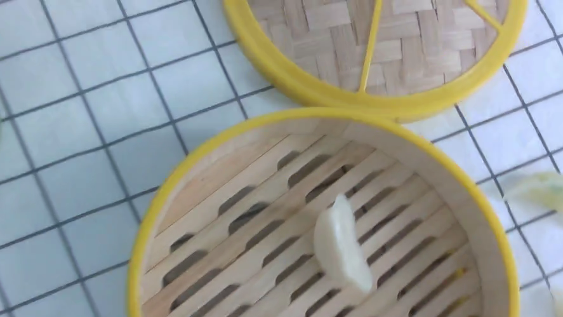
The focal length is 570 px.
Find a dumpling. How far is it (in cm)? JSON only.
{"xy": [341, 253], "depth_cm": 32.9}
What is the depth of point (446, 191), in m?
0.345
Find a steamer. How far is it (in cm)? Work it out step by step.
Location: (136, 286)
Edges: (127, 282), (518, 282)
Apparent size = 518 − 127 = 391 px
Actual size ≈ 22.2 cm
Depth = focal length × actual size / apparent size = 570 × 22.2 / 391 = 32.4 cm
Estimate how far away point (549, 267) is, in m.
0.418
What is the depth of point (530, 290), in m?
0.413
